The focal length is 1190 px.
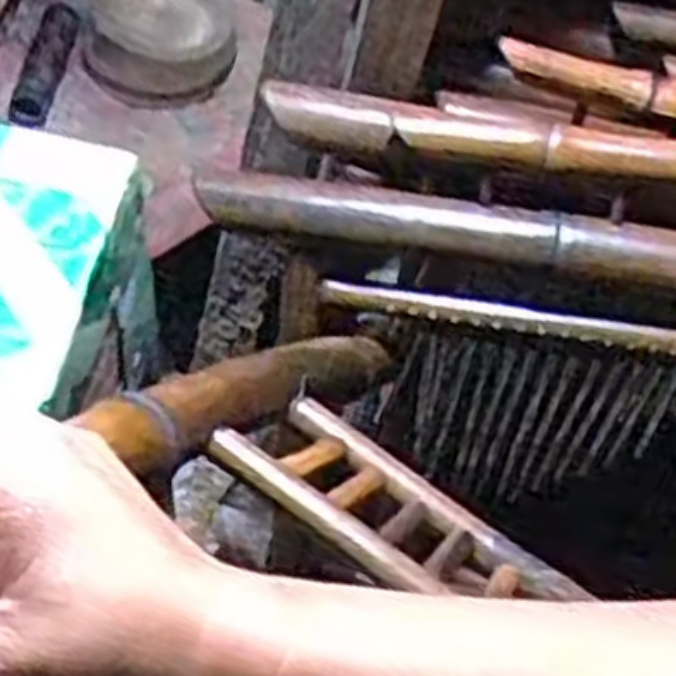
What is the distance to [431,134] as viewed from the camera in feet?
1.942

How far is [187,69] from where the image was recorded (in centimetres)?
85.8

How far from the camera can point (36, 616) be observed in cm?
26.9

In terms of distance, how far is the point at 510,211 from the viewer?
597 mm

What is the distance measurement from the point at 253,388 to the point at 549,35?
34.3 cm

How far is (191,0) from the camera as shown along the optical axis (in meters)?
0.926

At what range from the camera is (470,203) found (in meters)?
0.601

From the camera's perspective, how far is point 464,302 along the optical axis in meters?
0.618

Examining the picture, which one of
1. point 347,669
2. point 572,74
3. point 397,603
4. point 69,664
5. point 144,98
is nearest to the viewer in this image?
point 69,664

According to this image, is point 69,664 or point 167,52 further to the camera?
point 167,52

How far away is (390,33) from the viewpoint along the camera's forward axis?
0.639m

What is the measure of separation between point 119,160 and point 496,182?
207mm

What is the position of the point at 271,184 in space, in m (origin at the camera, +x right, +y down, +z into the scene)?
(-0.034, -0.079, 0.614)

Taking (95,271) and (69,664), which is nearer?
(69,664)

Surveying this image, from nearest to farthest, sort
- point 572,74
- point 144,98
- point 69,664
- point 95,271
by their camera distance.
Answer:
point 69,664 < point 95,271 < point 572,74 < point 144,98

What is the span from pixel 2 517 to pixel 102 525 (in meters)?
0.025

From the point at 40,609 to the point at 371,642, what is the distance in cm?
9.0

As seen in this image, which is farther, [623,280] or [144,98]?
[144,98]

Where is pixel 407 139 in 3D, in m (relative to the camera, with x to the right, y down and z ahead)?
(0.035, -0.098, 0.596)

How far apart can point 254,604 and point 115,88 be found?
645 mm

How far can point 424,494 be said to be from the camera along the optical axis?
500 millimetres

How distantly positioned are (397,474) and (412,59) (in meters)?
0.255

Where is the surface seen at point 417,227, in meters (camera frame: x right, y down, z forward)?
(0.040, -0.055, 0.600)
